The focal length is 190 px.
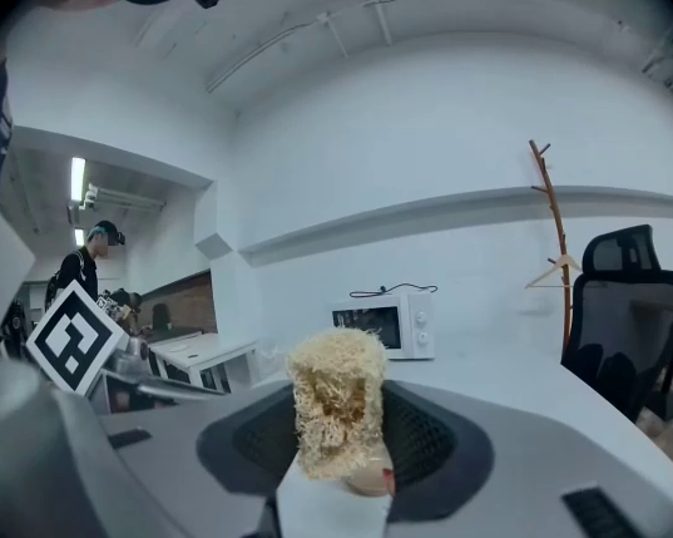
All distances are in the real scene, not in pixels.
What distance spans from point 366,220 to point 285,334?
107.4 centimetres

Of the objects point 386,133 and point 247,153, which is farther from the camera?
point 247,153

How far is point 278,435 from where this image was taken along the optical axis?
0.232 feet

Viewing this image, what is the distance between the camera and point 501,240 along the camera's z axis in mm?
889

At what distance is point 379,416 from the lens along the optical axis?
0.286ft

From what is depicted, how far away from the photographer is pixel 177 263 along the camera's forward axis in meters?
2.130

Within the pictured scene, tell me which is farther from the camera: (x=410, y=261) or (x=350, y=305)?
(x=410, y=261)

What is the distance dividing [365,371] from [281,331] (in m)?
1.525

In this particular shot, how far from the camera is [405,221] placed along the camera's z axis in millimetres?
1137

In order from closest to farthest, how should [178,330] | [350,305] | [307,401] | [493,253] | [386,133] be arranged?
[307,401] < [350,305] < [493,253] < [386,133] < [178,330]

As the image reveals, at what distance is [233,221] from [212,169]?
544 millimetres

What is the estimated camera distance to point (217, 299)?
1.584m

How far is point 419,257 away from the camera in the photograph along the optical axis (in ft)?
3.566

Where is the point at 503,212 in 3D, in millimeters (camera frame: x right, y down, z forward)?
(978, -357, 889)

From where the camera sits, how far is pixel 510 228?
868 millimetres

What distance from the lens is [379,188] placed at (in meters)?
1.083

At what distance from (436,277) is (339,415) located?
3.664 ft

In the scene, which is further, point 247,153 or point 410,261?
point 247,153

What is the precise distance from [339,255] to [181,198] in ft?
8.599

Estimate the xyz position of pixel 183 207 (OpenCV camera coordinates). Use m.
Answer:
(-2.092, -0.886, 2.170)

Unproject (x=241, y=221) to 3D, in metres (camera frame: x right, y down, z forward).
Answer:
(-0.817, -0.420, 1.528)

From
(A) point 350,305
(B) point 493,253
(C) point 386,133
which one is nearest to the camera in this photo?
(A) point 350,305

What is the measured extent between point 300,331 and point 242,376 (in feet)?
2.413
